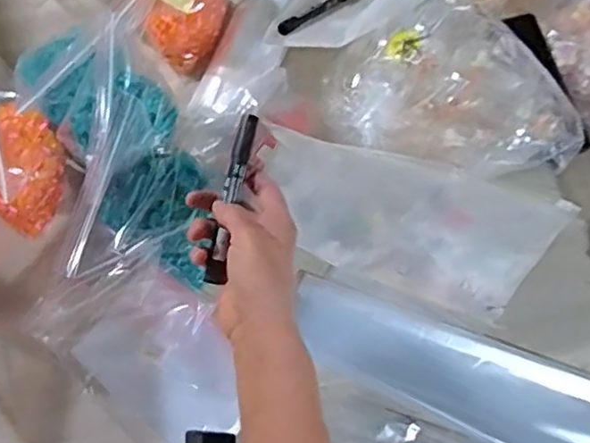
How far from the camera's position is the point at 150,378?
551 mm

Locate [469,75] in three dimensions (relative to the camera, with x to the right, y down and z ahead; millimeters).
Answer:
(151, -136, 633)

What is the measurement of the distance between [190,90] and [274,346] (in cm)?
34.7

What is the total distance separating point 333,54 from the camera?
0.632 meters

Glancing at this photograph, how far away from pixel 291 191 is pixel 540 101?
8.88 inches

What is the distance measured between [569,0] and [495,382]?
1.358 feet

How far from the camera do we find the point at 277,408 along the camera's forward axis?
395 millimetres

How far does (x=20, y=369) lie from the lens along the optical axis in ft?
1.733

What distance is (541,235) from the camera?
601 millimetres

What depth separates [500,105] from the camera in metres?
0.625

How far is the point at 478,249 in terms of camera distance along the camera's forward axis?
59.6cm

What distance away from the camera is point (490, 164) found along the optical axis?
23.84 inches

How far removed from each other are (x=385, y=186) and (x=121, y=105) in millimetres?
242

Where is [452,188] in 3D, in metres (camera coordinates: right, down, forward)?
(0.130, -0.030, 0.602)

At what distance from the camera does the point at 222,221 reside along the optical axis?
0.446 metres

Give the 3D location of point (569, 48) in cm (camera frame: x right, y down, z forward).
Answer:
(26.5, -17.7, 72.2)

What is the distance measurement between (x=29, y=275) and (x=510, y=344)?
18.41 inches

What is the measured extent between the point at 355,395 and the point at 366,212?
16.9 cm
